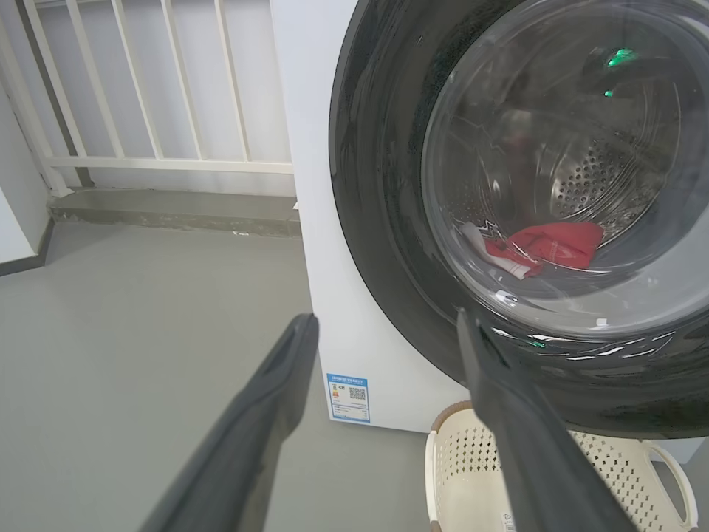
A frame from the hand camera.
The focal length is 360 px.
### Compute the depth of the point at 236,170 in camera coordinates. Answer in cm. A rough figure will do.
Around 121 cm.

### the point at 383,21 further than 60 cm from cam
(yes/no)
No.

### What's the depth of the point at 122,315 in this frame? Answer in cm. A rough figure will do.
Around 93 cm.

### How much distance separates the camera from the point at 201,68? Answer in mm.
Around 1060 mm.

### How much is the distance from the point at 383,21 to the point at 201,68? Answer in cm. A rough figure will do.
Around 98 cm.

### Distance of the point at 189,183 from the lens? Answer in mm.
Around 1378 mm.

